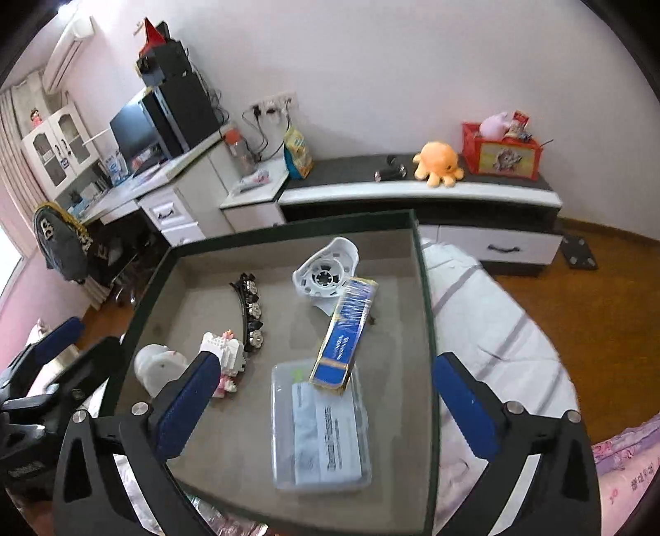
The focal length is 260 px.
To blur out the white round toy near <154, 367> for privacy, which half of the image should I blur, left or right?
left
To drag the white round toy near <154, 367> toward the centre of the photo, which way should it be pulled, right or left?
right
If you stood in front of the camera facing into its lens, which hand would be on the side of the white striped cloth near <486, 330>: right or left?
left
